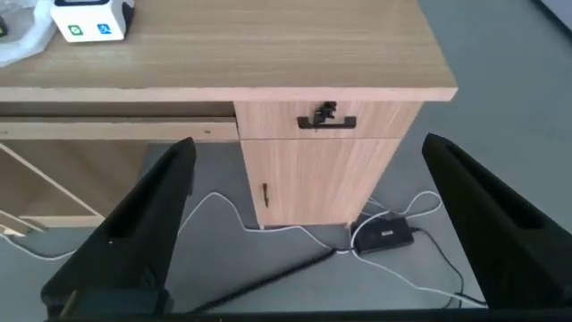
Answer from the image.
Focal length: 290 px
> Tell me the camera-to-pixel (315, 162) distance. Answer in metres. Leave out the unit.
0.664
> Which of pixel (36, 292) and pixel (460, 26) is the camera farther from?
pixel (460, 26)
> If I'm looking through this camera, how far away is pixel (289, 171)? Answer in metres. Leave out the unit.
0.699
